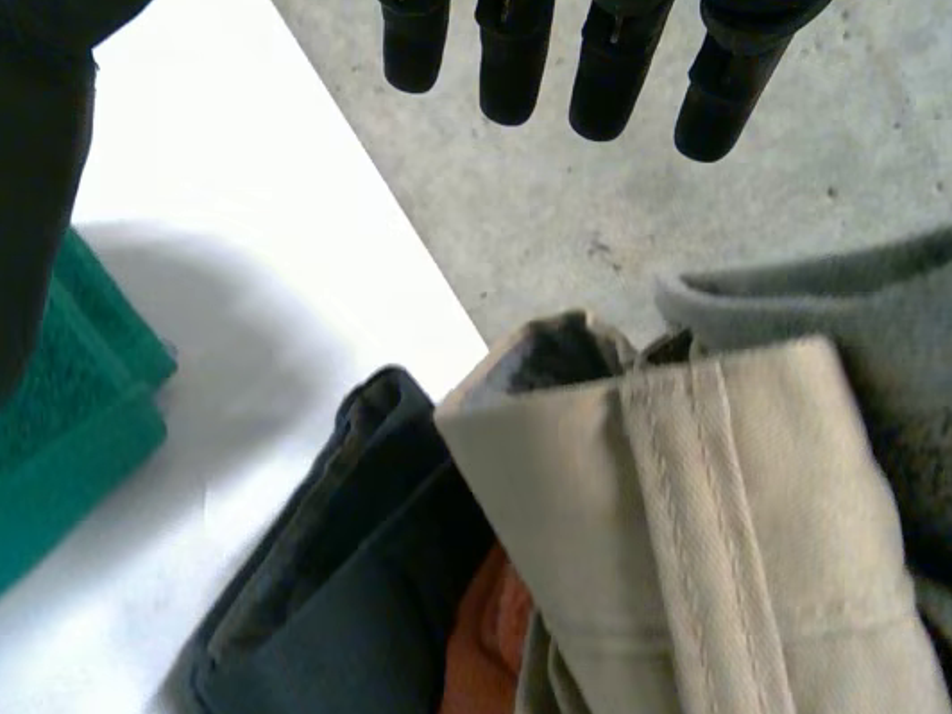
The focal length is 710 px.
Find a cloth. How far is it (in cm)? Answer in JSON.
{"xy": [695, 519], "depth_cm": 9.3}
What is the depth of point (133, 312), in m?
0.196
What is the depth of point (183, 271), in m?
0.238
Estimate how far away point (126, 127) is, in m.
0.250
